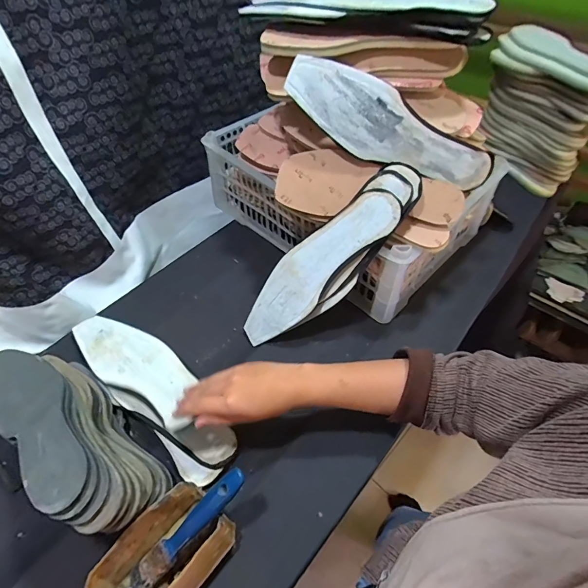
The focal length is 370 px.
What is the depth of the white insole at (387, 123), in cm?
47.0
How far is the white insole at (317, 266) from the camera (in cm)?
52.1
